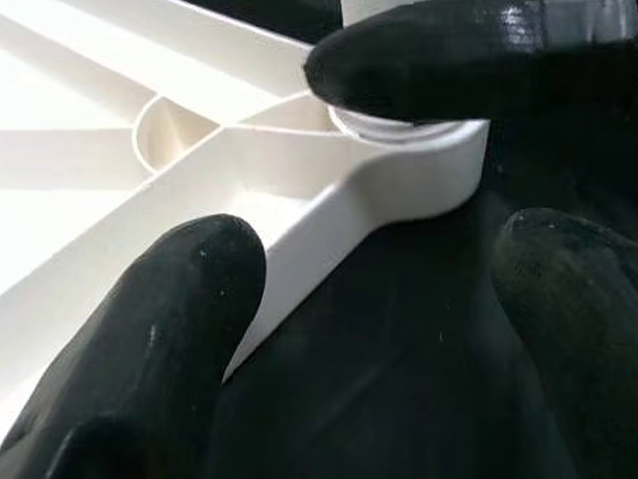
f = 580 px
So how far away from us is the spot at 554,300 in this picture? Roughly is fine.
Answer:
3 in
distance from camera to the spot at 48,205? Roughly is fine.
Answer:
8 in
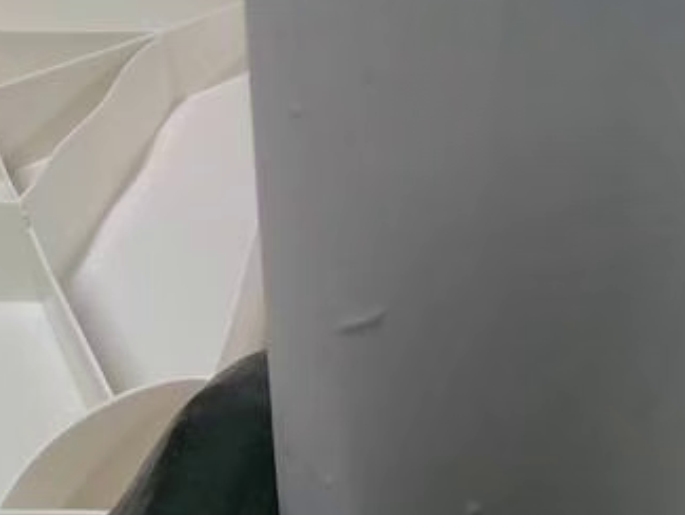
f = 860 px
So how far away from us is the spot at 45,93 in this picture? Roughly is fine.
Answer:
14 in
distance from camera to the spot at 264,13? Roughly is fine.
Answer:
2 in
